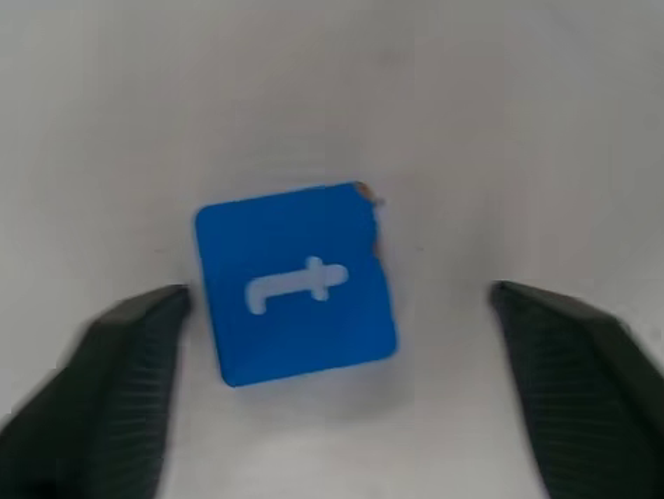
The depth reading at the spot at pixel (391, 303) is 4 inches.
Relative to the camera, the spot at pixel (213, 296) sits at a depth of 4 inches.
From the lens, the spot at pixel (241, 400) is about 4 inches away.
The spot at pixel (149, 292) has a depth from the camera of 4 inches.
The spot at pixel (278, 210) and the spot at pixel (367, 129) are 1 inch apart.
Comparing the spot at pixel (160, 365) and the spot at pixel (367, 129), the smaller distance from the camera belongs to the spot at pixel (160, 365).
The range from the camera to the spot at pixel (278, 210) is 4 inches.
